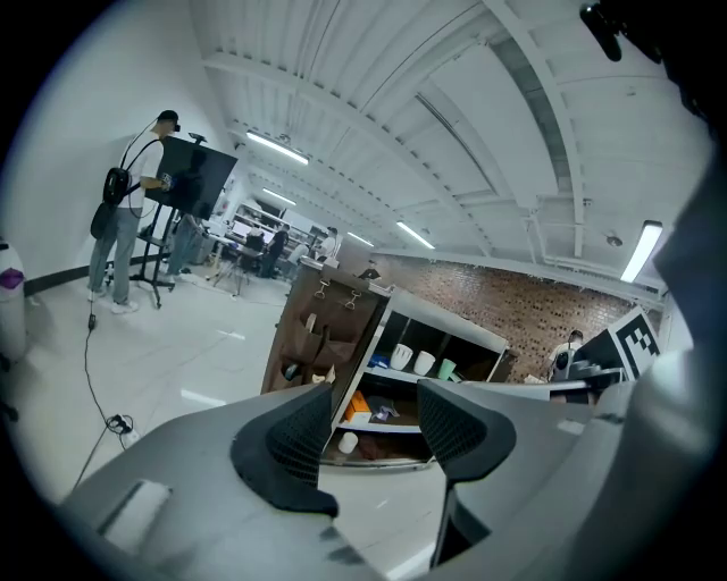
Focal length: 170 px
- Camera distance of the pockets at pixel (323, 336)? Measure in metres. Just the number. (Use "absent" if it's out of view.)
= 0.52
